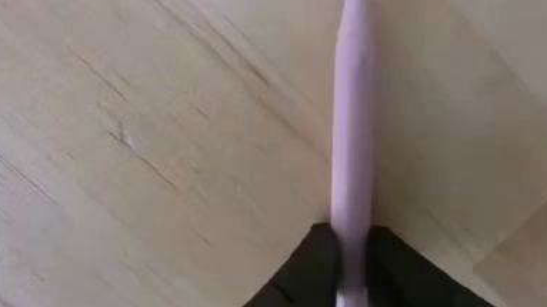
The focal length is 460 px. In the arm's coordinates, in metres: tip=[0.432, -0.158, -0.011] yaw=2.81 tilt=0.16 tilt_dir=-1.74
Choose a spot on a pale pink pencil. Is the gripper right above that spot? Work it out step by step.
Pale pink pencil: pixel (356, 74)
Where the gripper would land: (358, 250)
Offset right in the picture ≈ -0.001 m
Offset up in the picture ≈ 0.041 m
Picture right, in the arm's axes = (cos(yaw), sin(yaw)) = (cos(2.81), sin(2.81)) = (-0.946, 0.326)
Picture up, in the arm's axes = (-sin(yaw), cos(yaw)) = (-0.326, -0.946)
Move = offset right · picture right + offset up · picture up = -0.001 · (-0.946, 0.326) + 0.041 · (-0.326, -0.946) = (-0.012, -0.039) m
New position = tip + move = (0.432, -0.158) + (-0.012, -0.039) = (0.420, -0.197) m
Distance to move = √((-0.012)² + (-0.039)²) = 0.041 m
Lined up (within 0.02 m)? 0.041 ≥ 0.02, so no
